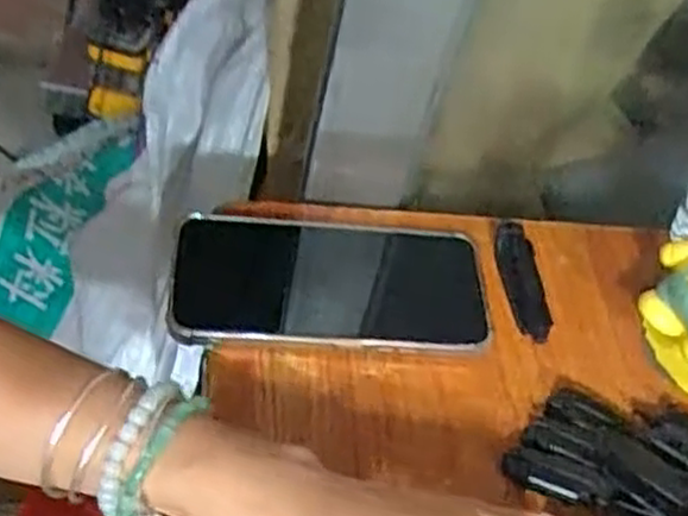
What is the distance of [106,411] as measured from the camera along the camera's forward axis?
0.350m

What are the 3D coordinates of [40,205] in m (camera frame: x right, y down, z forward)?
(-0.287, -0.050, 0.831)

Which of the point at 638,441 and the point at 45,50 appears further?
the point at 45,50

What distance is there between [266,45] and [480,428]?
36.5cm

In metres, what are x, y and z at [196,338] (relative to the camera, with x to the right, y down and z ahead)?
(-0.073, 0.040, 0.434)

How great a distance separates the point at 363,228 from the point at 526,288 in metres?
0.097

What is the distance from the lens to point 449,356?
1.497 ft

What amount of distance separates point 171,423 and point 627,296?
0.979 ft

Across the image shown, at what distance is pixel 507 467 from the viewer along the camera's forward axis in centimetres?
41.8

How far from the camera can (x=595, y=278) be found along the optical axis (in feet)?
1.706

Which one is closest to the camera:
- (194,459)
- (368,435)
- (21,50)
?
(194,459)

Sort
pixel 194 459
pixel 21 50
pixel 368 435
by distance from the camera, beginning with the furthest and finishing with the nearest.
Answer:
pixel 21 50
pixel 368 435
pixel 194 459

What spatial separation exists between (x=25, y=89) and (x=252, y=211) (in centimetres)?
96.3

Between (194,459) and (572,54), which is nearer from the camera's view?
(194,459)

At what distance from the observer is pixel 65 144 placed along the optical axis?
3.894ft

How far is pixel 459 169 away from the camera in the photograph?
2.450 feet

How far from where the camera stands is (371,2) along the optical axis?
751 mm

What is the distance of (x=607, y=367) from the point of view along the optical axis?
1.569ft

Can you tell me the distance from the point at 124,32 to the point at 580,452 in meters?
0.910

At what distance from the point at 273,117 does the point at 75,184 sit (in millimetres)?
226

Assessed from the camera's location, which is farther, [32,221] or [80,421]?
[32,221]

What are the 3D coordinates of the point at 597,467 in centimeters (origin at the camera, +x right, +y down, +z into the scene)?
(11.9, 9.9, 41.5)

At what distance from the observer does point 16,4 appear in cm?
151.8
